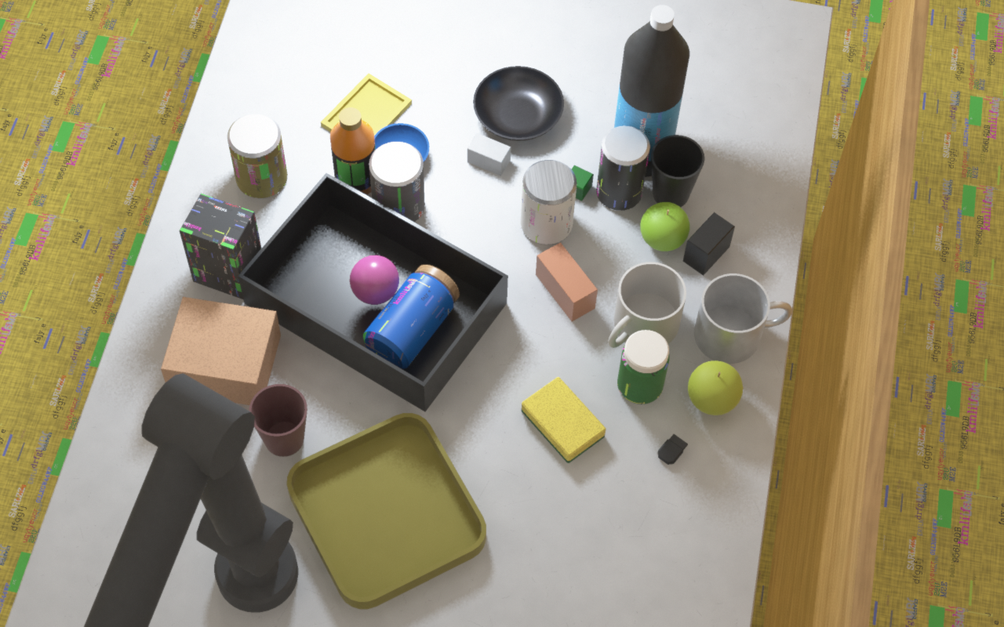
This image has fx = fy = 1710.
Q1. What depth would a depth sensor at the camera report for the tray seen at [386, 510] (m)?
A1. It's 2.20m away.

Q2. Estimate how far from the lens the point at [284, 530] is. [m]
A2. 2.02m, roughly.

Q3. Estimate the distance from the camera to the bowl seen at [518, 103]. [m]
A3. 2.52m or so.

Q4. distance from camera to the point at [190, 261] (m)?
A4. 2.31m from the camera.

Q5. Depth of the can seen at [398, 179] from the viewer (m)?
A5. About 2.32m from the camera.

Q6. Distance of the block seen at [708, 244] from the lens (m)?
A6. About 2.34m from the camera.

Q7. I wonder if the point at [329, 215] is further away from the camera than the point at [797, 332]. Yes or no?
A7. no

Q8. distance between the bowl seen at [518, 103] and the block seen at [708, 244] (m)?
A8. My estimate is 0.38m.

